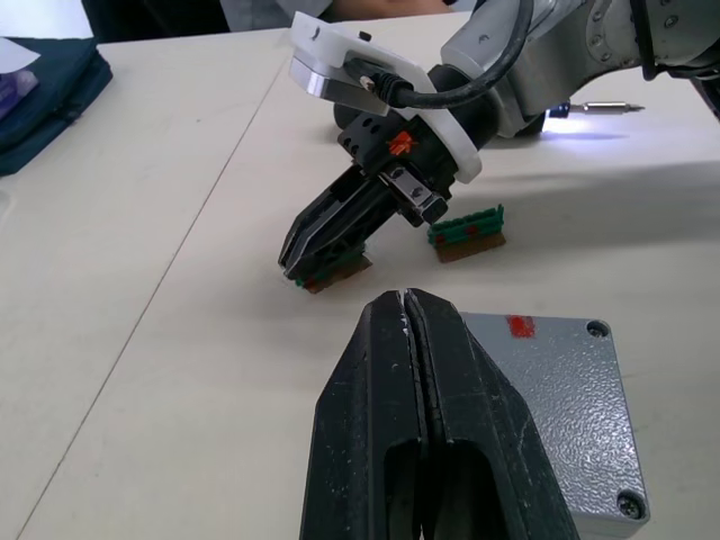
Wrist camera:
the spot at (35, 503) depth from viewpoint - 21 centimetres.
range to the lid located at (557, 388) - 15 centimetres.
depth to the spot at (441, 263) - 27 centimetres.
range to the spot at (352, 262) - 27 centimetres.
the spot at (574, 35) camera range - 21 centimetres.
camera-nearest of the spot at (39, 492) and the spot at (419, 458) - The spot at (419, 458).
the spot at (327, 89) depth from viewpoint - 20 centimetres.
